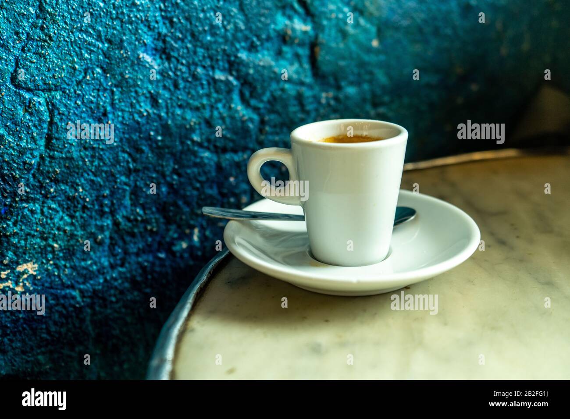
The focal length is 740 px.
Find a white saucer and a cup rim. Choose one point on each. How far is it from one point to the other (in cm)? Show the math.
White saucer: pixel (394, 272), depth ≈ 35.4 cm
Cup rim: pixel (351, 145), depth ≈ 33.5 cm
Gap across the image ≈ 6.3 cm
Depth gap = 35.4 - 33.5 = 1.9 cm
Straight-line distance = sqrt(gap across the image^2 + depth gap^2) = sqrt(6.3^2 + 1.9^2) = 6.6 cm
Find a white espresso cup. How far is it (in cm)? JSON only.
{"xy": [341, 186], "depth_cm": 34.6}
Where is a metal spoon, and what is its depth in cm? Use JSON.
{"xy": [256, 215], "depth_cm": 38.5}
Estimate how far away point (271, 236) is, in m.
0.392
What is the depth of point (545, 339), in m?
0.322
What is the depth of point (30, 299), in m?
0.408
